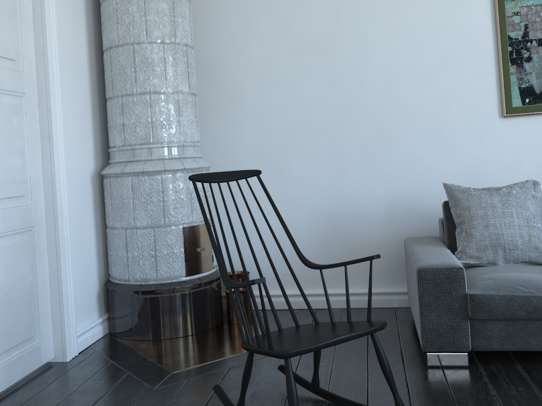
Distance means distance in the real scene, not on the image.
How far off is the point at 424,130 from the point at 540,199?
0.87 metres

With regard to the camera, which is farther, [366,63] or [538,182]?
[366,63]

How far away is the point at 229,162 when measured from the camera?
4.17 metres

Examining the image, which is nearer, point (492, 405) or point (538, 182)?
point (492, 405)

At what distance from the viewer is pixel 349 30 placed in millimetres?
3963

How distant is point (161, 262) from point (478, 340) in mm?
1821

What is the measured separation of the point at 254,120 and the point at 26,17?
1.64 m

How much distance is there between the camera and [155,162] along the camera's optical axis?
3600 millimetres

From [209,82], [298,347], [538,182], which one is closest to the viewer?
[298,347]

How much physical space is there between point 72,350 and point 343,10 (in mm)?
2748

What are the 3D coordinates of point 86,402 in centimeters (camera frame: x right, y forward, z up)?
(-84, 273, -90)

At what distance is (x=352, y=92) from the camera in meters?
3.99

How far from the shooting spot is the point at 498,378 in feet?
9.04

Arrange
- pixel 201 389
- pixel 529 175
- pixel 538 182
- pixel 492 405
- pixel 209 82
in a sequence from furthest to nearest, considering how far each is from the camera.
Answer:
pixel 209 82 > pixel 529 175 > pixel 538 182 > pixel 201 389 > pixel 492 405

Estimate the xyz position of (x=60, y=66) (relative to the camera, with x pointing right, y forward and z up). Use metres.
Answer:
(-1.24, 3.38, 0.80)

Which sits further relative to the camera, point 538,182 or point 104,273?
point 104,273

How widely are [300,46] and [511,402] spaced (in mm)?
2543

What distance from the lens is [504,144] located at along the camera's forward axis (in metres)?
3.87

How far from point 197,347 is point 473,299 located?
154cm

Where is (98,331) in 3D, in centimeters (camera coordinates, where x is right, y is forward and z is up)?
(-107, 371, -80)

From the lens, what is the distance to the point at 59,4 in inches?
133

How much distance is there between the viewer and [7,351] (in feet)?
9.59

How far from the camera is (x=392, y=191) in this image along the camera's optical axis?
4.01 meters
